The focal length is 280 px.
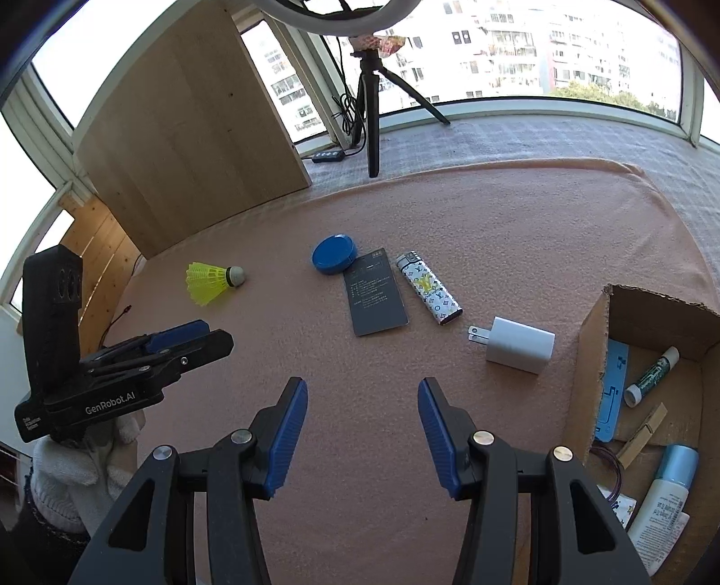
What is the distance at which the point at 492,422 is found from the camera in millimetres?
173

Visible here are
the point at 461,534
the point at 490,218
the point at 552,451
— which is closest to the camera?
the point at 552,451

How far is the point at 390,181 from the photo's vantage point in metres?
0.342

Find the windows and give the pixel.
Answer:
(540, 45)

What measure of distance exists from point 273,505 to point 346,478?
3.04 inches

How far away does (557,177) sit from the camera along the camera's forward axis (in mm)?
253

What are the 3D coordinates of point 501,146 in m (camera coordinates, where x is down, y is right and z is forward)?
(-0.248, 0.209, 0.321)

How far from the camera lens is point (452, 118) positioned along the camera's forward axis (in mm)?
395

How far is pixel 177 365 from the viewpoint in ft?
0.456

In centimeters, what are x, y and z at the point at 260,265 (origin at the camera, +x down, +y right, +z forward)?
(-6.4, -13.7, 35.6)

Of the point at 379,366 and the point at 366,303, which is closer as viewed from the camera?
the point at 379,366

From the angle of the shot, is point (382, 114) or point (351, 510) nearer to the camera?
point (351, 510)

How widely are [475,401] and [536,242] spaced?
0.540ft

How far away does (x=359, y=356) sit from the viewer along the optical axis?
239mm

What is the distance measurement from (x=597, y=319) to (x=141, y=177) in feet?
2.436

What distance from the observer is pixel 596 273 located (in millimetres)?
188

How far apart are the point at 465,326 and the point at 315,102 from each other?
1.472ft

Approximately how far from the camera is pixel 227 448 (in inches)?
2.66
